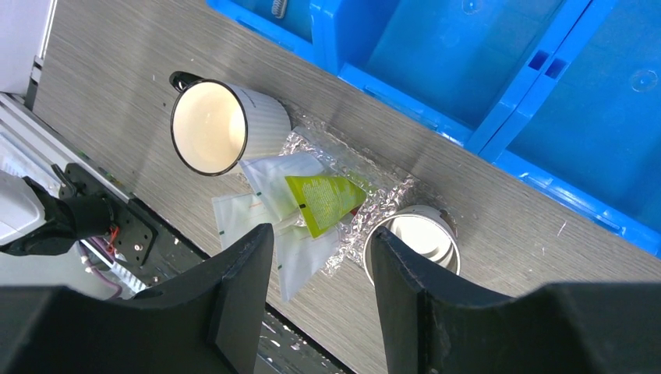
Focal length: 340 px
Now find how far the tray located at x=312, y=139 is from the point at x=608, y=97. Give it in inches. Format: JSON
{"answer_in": 10.0}

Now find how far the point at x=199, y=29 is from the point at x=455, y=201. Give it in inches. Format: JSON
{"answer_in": 14.4}

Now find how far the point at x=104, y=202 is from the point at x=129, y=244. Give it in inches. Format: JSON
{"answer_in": 2.8}

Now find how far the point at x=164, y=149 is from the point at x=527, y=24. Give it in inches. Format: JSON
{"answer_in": 17.5}

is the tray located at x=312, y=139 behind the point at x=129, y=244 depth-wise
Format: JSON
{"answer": false}

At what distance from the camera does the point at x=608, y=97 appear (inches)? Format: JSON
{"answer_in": 11.0}

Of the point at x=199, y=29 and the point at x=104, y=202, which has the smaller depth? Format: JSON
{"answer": "point at x=199, y=29"}

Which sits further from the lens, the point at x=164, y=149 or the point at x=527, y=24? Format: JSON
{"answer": "point at x=164, y=149"}

